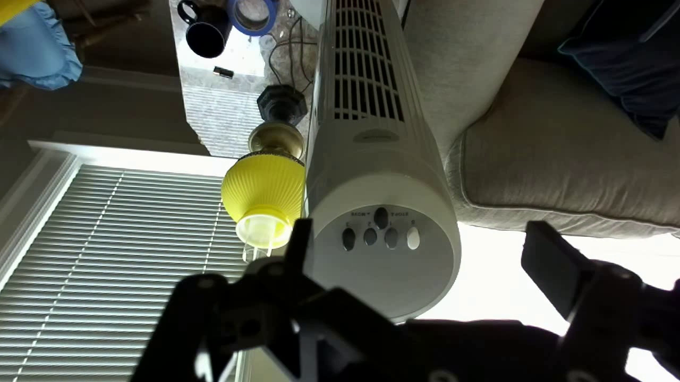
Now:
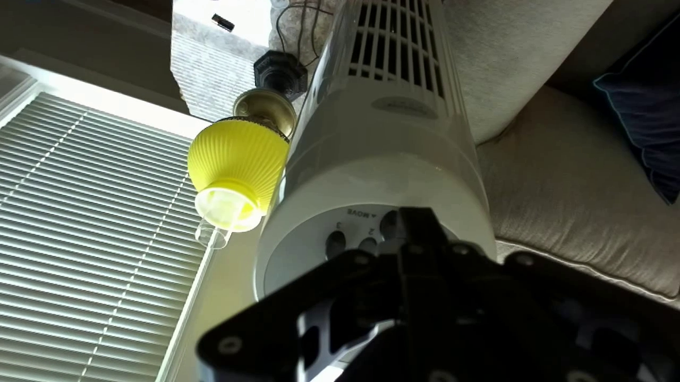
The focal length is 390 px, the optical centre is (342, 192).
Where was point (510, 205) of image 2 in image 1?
[508, 174]
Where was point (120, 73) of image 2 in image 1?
[142, 132]
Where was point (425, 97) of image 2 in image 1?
[389, 125]
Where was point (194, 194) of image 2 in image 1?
[233, 223]
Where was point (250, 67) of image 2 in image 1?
[254, 104]
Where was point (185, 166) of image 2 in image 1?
[218, 202]
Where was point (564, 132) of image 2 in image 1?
[545, 98]
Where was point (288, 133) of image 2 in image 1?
[299, 155]
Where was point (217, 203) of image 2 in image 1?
[254, 228]
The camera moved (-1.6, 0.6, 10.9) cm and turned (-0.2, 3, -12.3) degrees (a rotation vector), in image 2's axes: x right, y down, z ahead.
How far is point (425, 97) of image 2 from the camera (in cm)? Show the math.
In image 1: (389, 125)
Lens distortion: small
With the camera's turn undone = (389, 125) rotated by (0.2, -3, 12.3) degrees = (382, 133)
Shift in x = 382 - 425 = -43 px
Pixels from centre = 382 - 342 = 40 px
Depth = (focal length * move right - pixels from centre * move ahead) / shift = (390 * (-1.6) - 40 * 10.9) / (-43) = (-624 - 436) / (-43) = -1060 / (-43) = 24.7 cm
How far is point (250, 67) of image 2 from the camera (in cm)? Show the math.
In image 1: (254, 104)
Lens distortion: small
With the camera's turn undone = (254, 104) rotated by (0.2, -3, 12.3) degrees = (254, 82)
Shift in y = 82 - 67 = 15 px
Pixels from centre = 82 - 192 = -110 px
Depth = (focal length * move down - pixels from centre * move ahead) / shift = (390 * 0.6 - (-110) * 10.9) / 15 = (234 - (-1199)) / 15 = 1433 / 15 = 95.5 cm
